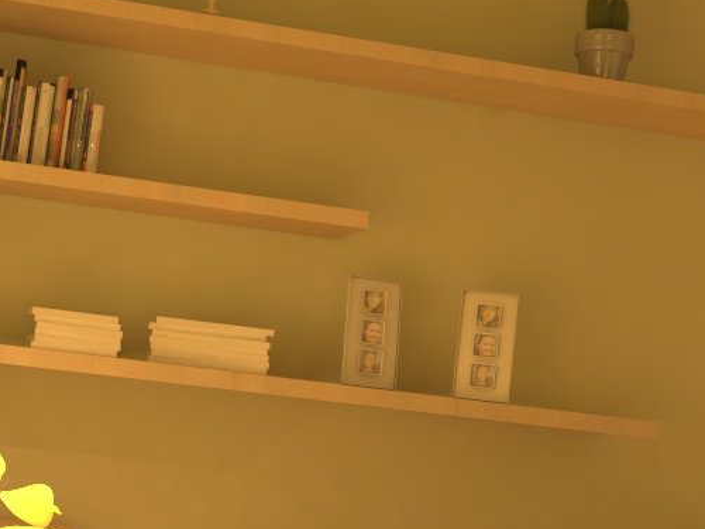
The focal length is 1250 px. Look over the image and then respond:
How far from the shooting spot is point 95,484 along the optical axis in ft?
9.80

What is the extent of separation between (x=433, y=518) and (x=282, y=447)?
426mm

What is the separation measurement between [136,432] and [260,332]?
1.43ft

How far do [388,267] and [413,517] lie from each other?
2.06 ft

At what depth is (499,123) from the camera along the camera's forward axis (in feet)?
10.9

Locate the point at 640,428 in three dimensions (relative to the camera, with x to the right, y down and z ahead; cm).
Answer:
(67, 38, 304)

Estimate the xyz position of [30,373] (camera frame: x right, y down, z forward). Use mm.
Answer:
(-775, 262, 2961)

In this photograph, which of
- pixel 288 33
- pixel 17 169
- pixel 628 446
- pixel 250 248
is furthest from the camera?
pixel 628 446

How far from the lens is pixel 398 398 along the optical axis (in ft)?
9.47

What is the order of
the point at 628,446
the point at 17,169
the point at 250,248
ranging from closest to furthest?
the point at 17,169 < the point at 250,248 < the point at 628,446

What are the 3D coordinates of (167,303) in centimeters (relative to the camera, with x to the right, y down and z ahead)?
(-46, 10, 306)

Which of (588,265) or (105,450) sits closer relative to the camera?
(105,450)

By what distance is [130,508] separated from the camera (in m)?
3.01

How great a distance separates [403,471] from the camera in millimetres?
3192

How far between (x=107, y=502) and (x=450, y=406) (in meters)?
0.85

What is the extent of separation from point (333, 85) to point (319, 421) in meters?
0.85

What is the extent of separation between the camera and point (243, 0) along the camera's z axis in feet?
10.4

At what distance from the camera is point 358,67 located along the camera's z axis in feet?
9.91

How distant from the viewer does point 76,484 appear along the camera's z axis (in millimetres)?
2976

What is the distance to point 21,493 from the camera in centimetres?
91

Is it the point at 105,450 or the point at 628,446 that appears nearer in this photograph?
the point at 105,450

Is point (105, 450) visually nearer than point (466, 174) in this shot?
Yes

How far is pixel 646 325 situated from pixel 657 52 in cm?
73
